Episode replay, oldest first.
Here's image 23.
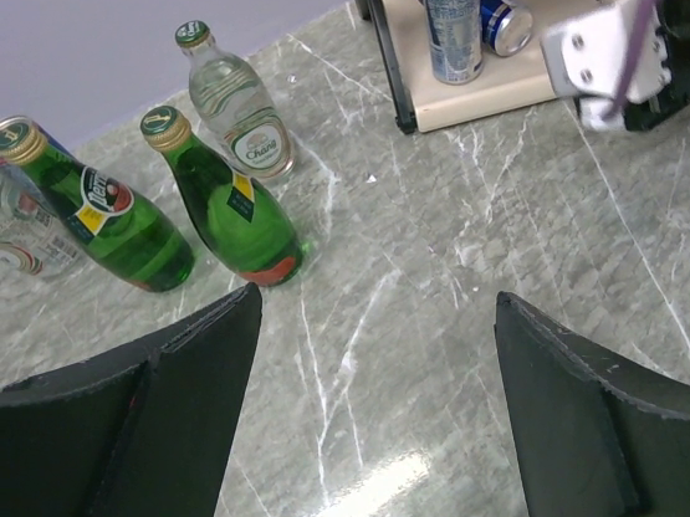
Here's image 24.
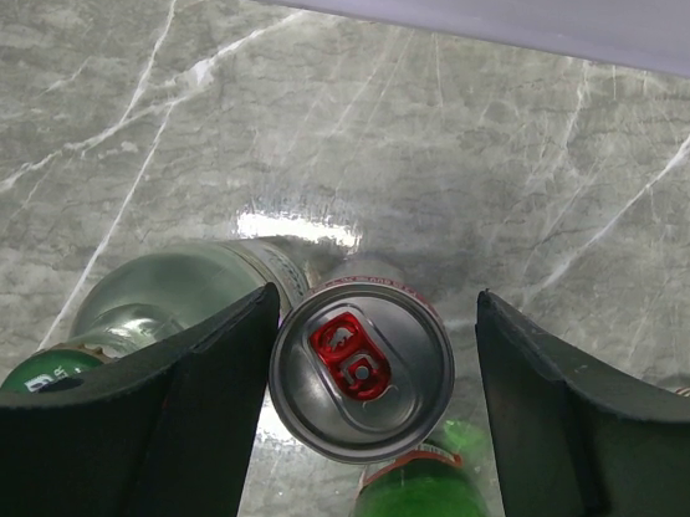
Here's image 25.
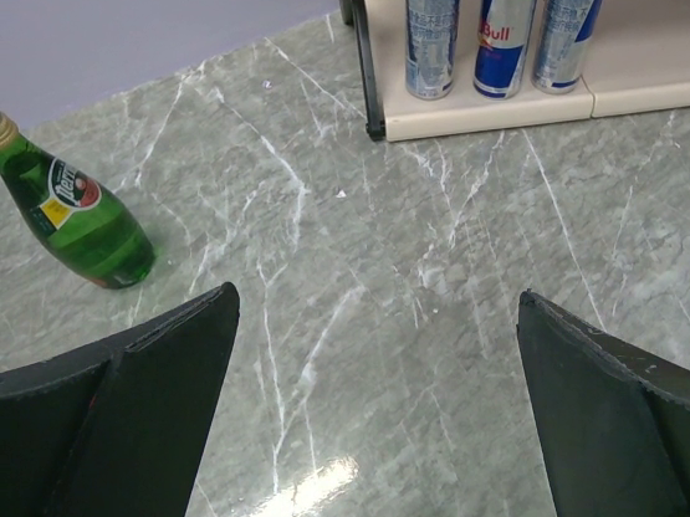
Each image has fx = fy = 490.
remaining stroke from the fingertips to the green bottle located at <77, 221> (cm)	16.5
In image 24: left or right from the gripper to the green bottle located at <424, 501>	right
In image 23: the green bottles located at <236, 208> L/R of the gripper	left
